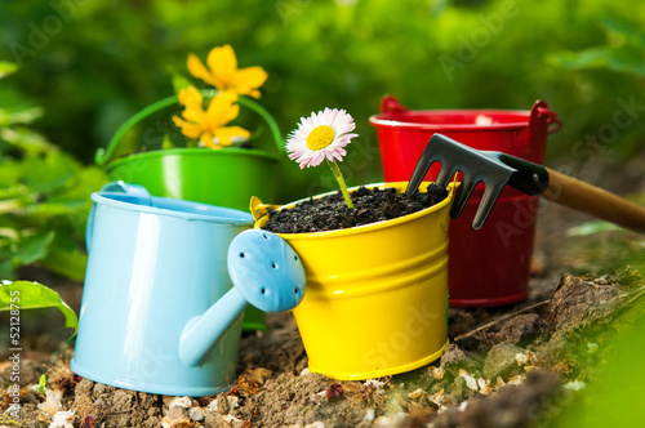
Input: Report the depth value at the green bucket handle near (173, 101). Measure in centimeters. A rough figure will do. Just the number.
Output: 49
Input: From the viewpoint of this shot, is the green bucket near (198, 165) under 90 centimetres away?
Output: yes
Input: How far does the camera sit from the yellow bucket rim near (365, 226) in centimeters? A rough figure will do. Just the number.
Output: 38
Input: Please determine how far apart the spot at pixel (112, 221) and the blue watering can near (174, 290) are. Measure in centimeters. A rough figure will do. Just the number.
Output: 4
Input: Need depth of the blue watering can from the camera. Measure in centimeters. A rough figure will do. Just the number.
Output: 42
